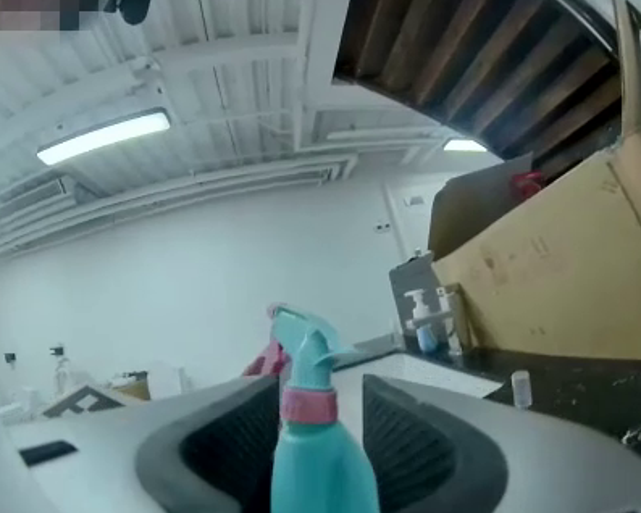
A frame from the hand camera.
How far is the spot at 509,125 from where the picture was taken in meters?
Close to 1.53 metres.

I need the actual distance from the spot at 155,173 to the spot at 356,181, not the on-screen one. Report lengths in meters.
Somewhere around 2.37 metres.

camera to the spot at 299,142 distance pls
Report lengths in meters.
Estimated at 2.16 metres.

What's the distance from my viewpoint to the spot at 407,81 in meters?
Somewhere near 1.61 metres.

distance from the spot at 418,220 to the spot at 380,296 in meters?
~1.08 metres

